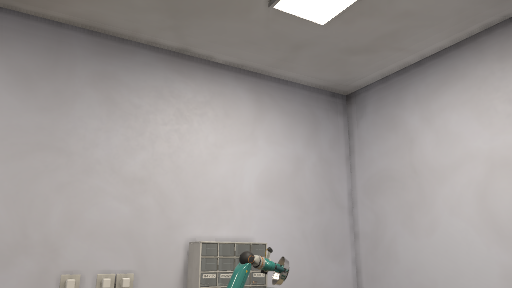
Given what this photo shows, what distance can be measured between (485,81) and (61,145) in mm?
2183

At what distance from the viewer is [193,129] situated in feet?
7.802

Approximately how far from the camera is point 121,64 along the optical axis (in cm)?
224.7

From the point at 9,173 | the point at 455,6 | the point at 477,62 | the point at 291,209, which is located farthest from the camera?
the point at 291,209

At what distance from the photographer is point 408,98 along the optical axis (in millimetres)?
2565

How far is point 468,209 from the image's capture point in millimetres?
2125

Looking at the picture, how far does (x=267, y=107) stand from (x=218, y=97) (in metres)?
0.354

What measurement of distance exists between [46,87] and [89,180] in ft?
1.664

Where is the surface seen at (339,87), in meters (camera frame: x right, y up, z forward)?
(0.601, 0.406, 2.941)

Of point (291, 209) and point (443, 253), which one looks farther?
point (291, 209)

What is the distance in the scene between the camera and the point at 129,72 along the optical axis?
226.0cm

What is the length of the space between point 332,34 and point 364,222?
50.11 inches

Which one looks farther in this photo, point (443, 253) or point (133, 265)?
point (443, 253)

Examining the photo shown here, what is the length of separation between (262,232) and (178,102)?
917 mm

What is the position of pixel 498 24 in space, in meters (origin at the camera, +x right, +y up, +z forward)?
(1.258, 0.620, 2.121)

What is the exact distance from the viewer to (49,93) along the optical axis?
2026 millimetres

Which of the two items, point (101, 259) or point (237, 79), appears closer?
point (101, 259)

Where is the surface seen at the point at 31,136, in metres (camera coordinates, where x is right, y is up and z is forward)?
(-1.066, 0.036, 1.941)

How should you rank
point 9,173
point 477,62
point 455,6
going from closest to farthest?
point 9,173
point 455,6
point 477,62

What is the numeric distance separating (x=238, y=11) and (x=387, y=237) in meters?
1.628

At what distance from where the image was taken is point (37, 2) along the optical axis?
1967 mm

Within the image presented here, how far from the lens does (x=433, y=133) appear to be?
237.1 cm

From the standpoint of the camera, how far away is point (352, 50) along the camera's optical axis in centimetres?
241.2
